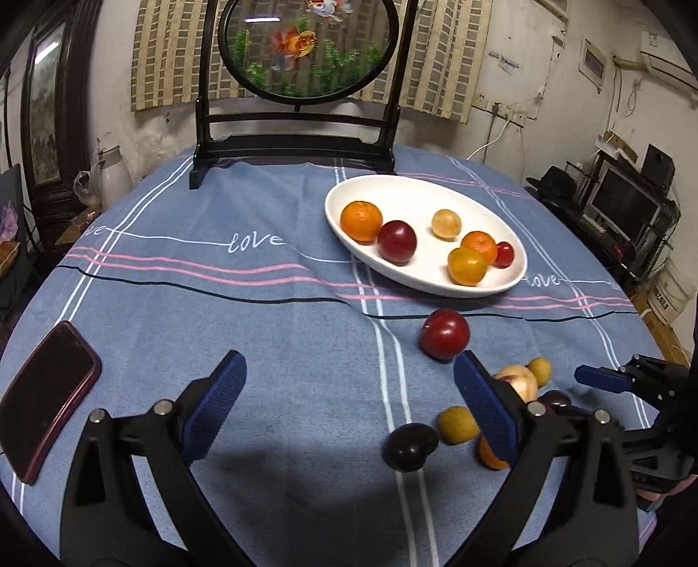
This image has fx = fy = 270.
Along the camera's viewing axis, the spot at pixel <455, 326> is 18.1 cm out.
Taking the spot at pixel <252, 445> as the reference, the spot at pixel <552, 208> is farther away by 92.5 cm.
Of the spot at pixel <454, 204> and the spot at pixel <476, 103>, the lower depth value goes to the spot at pixel <454, 204>.
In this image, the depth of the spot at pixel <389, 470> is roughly 12.8 cm.
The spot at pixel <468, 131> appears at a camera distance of 101.4 cm.
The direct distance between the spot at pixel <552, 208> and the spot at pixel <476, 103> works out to 64.8 cm.
